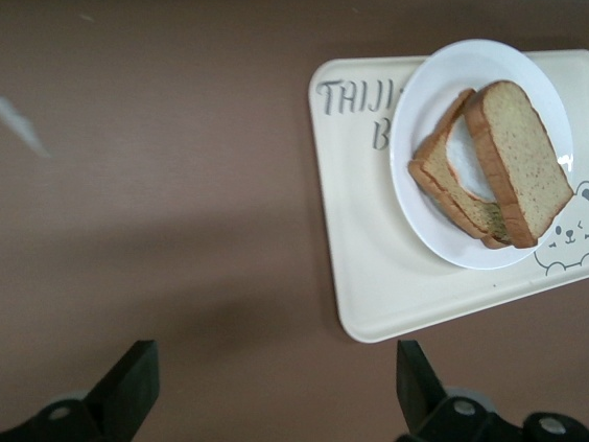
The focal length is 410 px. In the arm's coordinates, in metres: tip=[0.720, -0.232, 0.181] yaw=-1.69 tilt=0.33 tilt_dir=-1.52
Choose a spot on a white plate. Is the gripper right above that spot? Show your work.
White plate: pixel (471, 63)
Going straight down, the gripper lands at: (221, 262)
Gap right in the picture ≈ 0.257 m
Gap up in the picture ≈ 0.186 m
Picture right, in the arm's axes = (cos(yaw), sin(yaw)) = (cos(-1.69), sin(-1.69)) = (-0.119, -0.993)
Picture up, in the arm's axes = (-sin(yaw), cos(yaw)) = (0.993, -0.119)
Move = gap right * picture right + gap up * picture up = 0.257 * (-0.119, -0.993) + 0.186 * (0.993, -0.119) = (0.154, -0.277) m
Goal = tip + move = (0.720, -0.232) + (0.154, -0.277) = (0.874, -0.509) m
Distance to move = sqrt(0.154^2 + (-0.277)^2) = 0.317 m
Lined up (within 0.02 m)? 0.317 >= 0.02, so no
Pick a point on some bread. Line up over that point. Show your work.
Bread: pixel (526, 178)
Going straight down, the gripper lands at: (221, 262)
Gap right in the picture ≈ 0.267 m
Gap up in the picture ≈ 0.067 m
Picture right, in the arm's axes = (cos(yaw), sin(yaw)) = (cos(-1.69), sin(-1.69)) = (-0.119, -0.993)
Picture up, in the arm's axes = (-sin(yaw), cos(yaw)) = (0.993, -0.119)
Move = gap right * picture right + gap up * picture up = 0.267 * (-0.119, -0.993) + 0.067 * (0.993, -0.119) = (0.035, -0.273) m
Goal = tip + move = (0.720, -0.232) + (0.035, -0.273) = (0.755, -0.505) m
Distance to move = sqrt(0.035^2 + (-0.273)^2) = 0.275 m
Lined up to begin with (within 0.02 m)? 0.275 >= 0.02, so no
